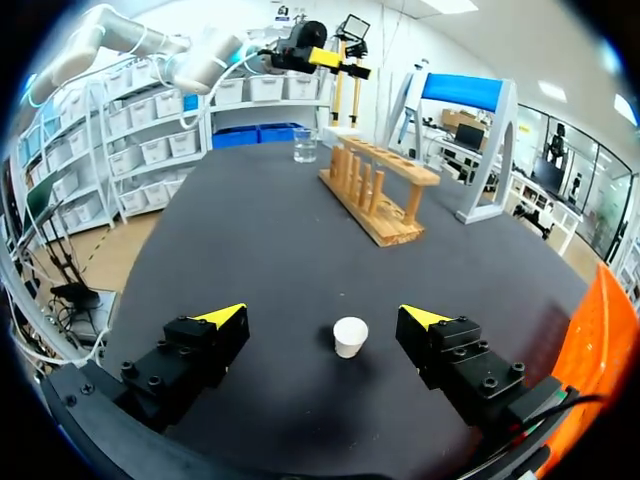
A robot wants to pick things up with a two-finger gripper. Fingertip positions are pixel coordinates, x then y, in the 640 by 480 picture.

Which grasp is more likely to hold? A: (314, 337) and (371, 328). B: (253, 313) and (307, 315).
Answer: A

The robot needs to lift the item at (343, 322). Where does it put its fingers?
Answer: [[316, 335], [376, 351]]

